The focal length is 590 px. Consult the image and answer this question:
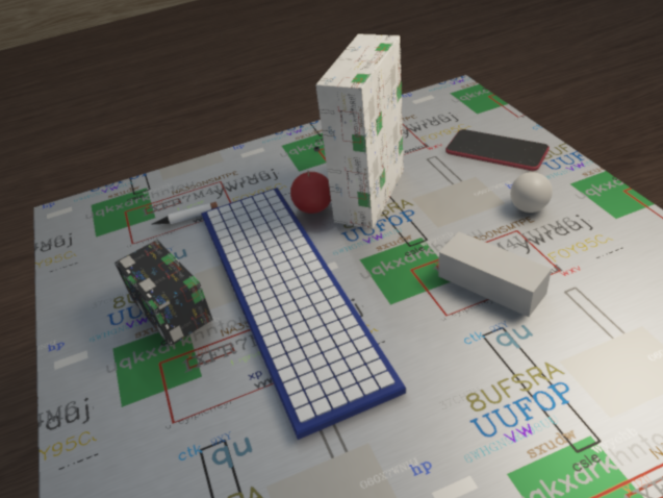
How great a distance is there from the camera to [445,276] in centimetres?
77.7

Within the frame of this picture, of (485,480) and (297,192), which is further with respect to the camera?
(297,192)

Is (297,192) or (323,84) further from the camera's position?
(297,192)

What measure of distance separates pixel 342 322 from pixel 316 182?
247mm

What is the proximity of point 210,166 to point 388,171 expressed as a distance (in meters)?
0.341

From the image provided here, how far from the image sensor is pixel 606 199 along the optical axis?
86.6 cm

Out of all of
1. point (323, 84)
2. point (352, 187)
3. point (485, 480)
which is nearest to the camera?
point (485, 480)

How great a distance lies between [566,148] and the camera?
97.2cm

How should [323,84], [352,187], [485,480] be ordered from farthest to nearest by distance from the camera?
[352,187], [323,84], [485,480]

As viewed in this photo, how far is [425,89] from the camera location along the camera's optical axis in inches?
46.29

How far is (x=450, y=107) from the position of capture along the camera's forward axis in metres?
1.110

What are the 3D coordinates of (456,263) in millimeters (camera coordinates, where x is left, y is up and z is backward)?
(-157, -18, -748)

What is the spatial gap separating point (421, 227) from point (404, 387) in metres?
0.287

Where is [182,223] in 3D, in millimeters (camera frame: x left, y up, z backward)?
(237, 41, -934)

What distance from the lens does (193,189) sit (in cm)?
100.3

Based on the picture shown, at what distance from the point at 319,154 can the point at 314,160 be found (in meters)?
0.020

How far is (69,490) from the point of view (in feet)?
2.002

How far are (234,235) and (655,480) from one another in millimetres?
591

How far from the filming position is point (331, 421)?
62.9 cm

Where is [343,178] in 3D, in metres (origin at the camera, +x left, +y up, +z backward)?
(-0.017, 0.098, -0.829)

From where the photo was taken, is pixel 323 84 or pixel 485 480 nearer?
pixel 485 480

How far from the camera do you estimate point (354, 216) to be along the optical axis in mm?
869

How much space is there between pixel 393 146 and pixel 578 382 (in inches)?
16.85
